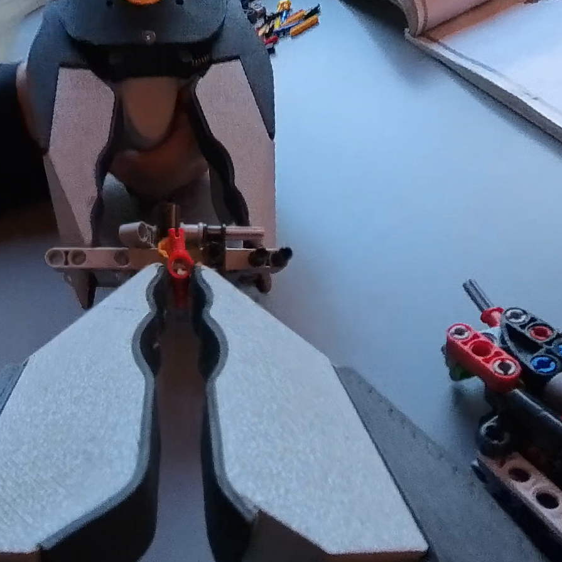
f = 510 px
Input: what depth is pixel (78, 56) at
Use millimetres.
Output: 211 mm
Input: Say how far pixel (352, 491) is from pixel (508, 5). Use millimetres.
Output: 344 mm
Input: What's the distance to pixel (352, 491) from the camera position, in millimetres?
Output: 74 mm
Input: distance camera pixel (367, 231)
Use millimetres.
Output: 245 mm
